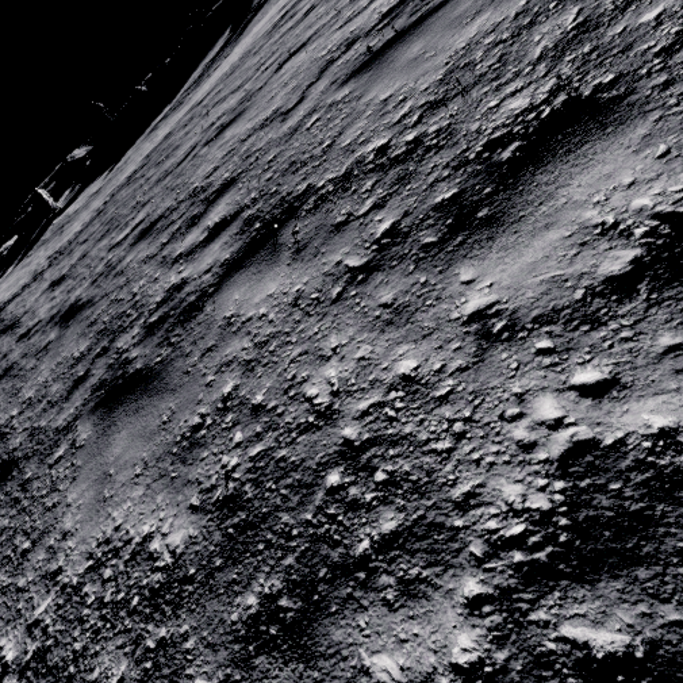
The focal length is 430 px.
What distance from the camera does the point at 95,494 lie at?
2.88 meters

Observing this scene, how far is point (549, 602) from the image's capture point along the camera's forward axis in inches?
42.7

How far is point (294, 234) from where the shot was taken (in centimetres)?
327

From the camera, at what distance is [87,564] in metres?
2.44

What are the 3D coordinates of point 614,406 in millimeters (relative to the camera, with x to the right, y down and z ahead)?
(756, 184, 1268)

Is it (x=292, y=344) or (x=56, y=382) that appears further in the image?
(x=56, y=382)

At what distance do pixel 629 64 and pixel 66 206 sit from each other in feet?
149

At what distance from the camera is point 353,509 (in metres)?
1.57

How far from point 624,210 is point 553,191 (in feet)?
1.08

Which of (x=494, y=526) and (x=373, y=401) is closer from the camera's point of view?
(x=494, y=526)

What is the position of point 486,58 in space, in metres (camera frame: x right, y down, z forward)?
(0.93, -1.84, 2.98)

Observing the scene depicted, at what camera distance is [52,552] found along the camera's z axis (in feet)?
9.17

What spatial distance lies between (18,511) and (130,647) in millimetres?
2626

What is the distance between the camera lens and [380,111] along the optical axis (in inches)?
141

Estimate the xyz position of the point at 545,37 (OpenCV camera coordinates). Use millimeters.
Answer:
(1168, -1759, 2677)

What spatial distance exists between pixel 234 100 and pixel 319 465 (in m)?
9.16

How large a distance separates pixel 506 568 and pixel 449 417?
51 centimetres

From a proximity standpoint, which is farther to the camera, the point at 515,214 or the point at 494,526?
the point at 515,214

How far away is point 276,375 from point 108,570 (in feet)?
4.72

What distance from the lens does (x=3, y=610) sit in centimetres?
276

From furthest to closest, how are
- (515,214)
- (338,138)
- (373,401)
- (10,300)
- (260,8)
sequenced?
(260,8) → (10,300) → (338,138) → (515,214) → (373,401)

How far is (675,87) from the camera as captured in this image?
184 centimetres

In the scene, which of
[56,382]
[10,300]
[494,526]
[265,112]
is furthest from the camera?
[10,300]
